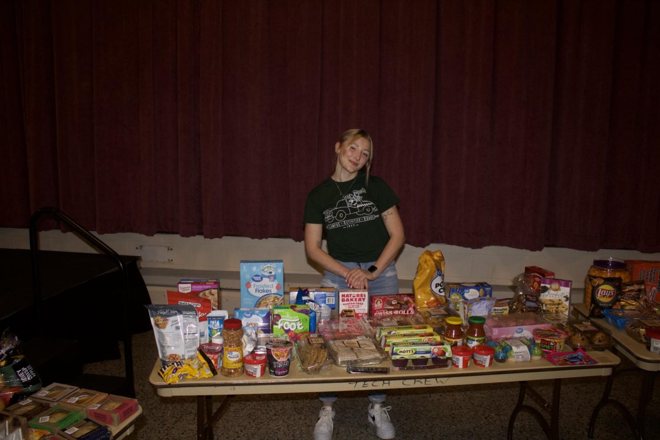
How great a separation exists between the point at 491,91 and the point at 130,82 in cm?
284

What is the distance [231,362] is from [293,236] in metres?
2.00

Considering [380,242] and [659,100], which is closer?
[380,242]

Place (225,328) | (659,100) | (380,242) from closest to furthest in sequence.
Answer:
1. (225,328)
2. (380,242)
3. (659,100)

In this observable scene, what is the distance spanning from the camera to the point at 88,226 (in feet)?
12.2

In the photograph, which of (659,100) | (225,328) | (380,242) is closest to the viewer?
(225,328)

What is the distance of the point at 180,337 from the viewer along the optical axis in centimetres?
154

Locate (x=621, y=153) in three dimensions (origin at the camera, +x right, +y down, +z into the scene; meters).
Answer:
(2.17, -0.50, 3.23)

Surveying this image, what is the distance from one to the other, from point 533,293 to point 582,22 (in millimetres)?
2207

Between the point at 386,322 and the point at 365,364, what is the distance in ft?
1.11

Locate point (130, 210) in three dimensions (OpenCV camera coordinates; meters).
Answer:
(-1.67, -0.08, 3.63)

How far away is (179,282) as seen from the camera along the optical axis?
190 cm

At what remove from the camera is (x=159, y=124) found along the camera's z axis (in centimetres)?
351

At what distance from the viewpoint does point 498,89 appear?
10.6 ft

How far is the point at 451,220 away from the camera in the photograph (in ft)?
11.1

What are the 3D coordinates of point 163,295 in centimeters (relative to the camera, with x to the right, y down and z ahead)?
(-142, 64, 371)

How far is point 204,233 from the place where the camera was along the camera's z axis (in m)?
3.52

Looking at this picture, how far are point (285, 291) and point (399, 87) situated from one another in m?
1.85

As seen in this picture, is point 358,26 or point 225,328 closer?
point 225,328

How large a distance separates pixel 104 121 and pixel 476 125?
295 centimetres

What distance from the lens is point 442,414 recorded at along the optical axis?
2.49m

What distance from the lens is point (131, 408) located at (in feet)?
4.63
